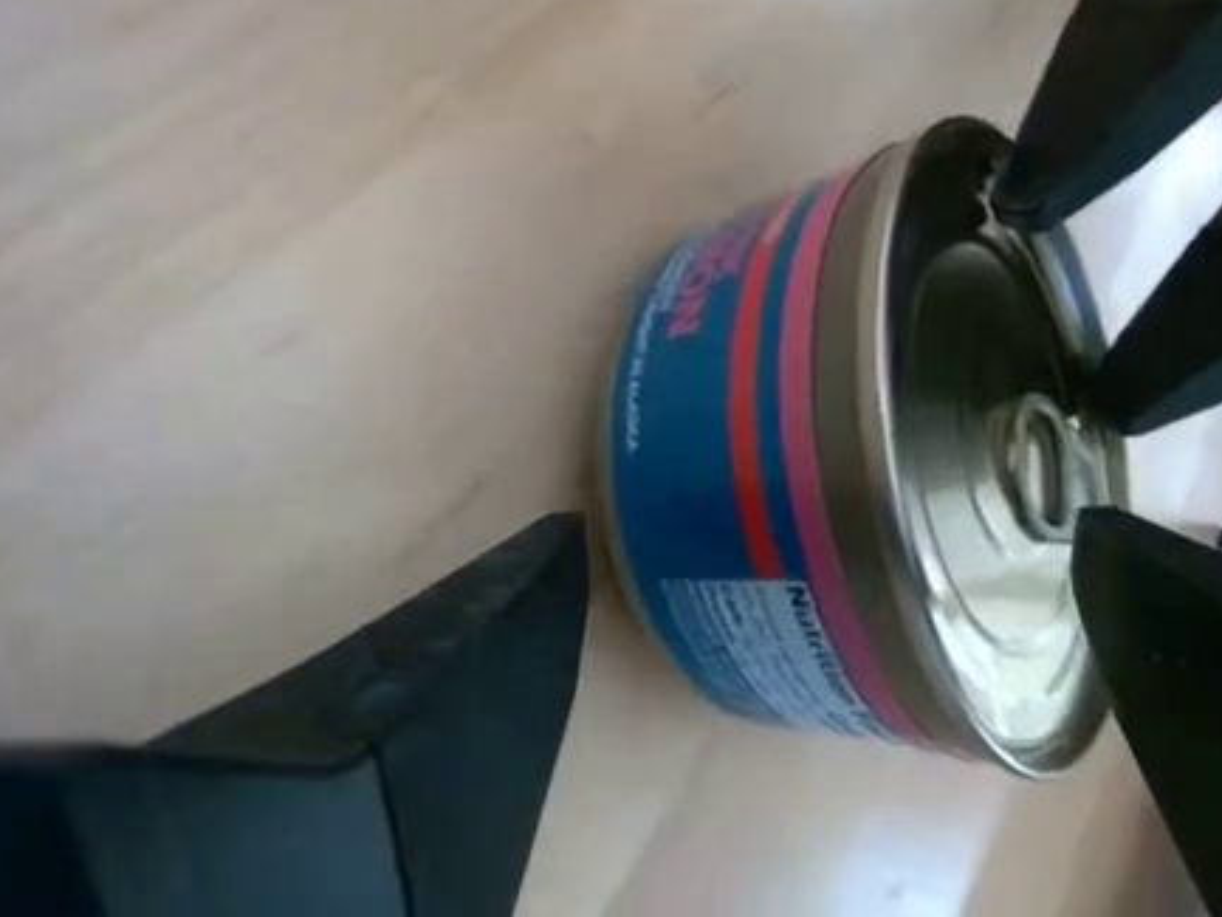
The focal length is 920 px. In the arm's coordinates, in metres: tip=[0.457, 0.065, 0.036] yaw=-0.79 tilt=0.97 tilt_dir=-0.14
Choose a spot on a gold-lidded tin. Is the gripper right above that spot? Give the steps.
Gold-lidded tin: pixel (856, 461)
Where the gripper would land: (821, 562)
Error right in the picture ~ -0.006 m (measured in the arm's xy plane; from this camera angle, the point appears right of the landing spot)
Error up in the picture ~ 0.011 m
Picture right, in the arm's axes = (cos(yaw), sin(yaw)) = (cos(-0.79), sin(-0.79)) = (0.704, -0.710)
Picture up, in the arm's axes = (-sin(yaw), cos(yaw)) = (0.710, 0.704)
Move = error right * picture right + error up * picture up = -0.006 * (0.704, -0.710) + 0.011 * (0.710, 0.704) = (0.004, 0.012) m
Target = tip + move = (0.457, 0.065) + (0.004, 0.012) = (0.461, 0.077) m
Distance to move = sqrt(0.004**2 + 0.012**2) = 0.013 m
Lined up (within 0.02 m)? 0.013 < 0.02, so yes
